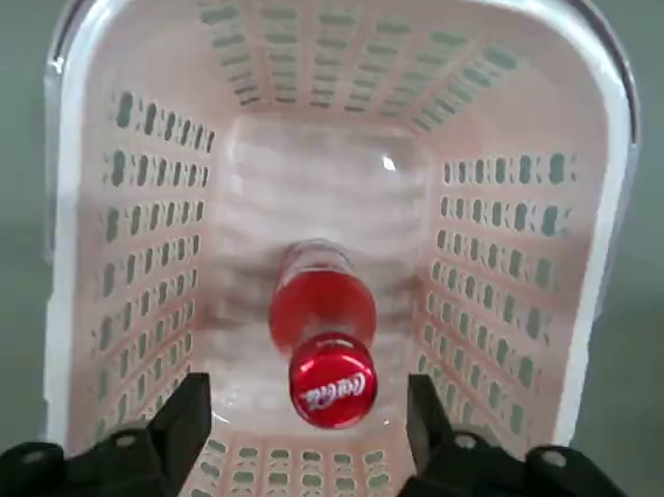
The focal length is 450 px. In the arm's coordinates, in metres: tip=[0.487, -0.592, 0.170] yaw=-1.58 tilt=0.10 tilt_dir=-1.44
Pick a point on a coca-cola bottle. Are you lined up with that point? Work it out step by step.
Coca-cola bottle: at (329, 379)
Spot straight below the gripper: (310, 390)
Gap right in the image ~ 0.005 m
Gap up in the image ~ 0.010 m
Image right, in the arm's axes = (cos(yaw), sin(yaw)) = (cos(-1.58), sin(-1.58)) = (-0.009, -1.000)
Image up, in the arm's axes = (-sin(yaw), cos(yaw)) = (1.000, -0.009)
Move = gap right * image right + gap up * image up = 0.005 * (-0.009, -1.000) + 0.010 * (1.000, -0.009) = (0.010, -0.005) m
New position = tip + move = (0.487, -0.592) + (0.010, -0.005) = (0.497, -0.597) m
Length of the move = sqrt(0.010**2 + (-0.005)**2) = 0.011 m
Lined up (within 0.02 m)? 0.011 < 0.02, so yes
